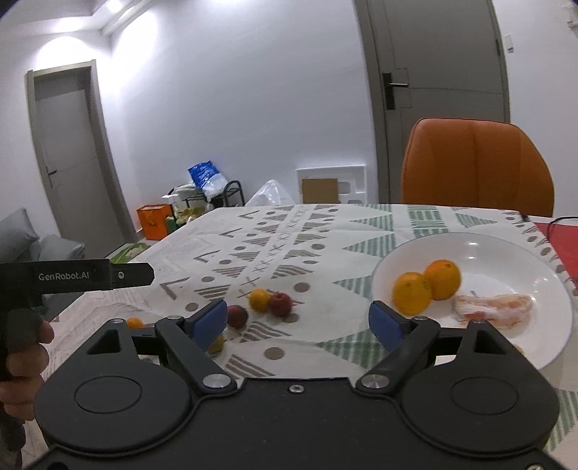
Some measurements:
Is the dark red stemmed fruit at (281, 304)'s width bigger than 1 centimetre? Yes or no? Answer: yes
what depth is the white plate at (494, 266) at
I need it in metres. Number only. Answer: 0.247
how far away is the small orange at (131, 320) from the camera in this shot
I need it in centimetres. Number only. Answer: 26.0
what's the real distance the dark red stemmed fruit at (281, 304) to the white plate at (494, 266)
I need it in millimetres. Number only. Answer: 245
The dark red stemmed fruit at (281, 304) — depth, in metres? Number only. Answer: 0.269
